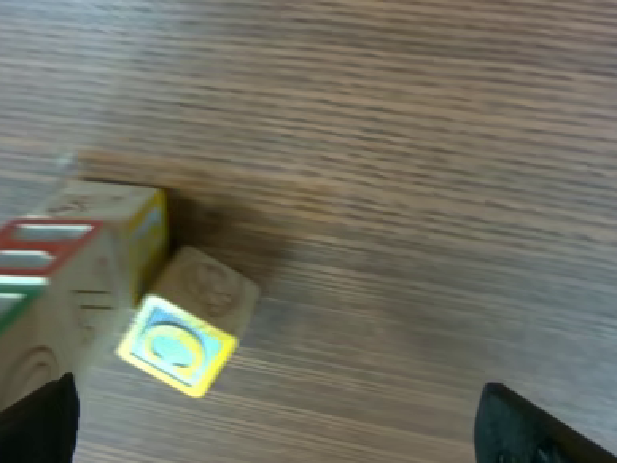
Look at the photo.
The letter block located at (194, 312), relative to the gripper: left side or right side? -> Left, I think.
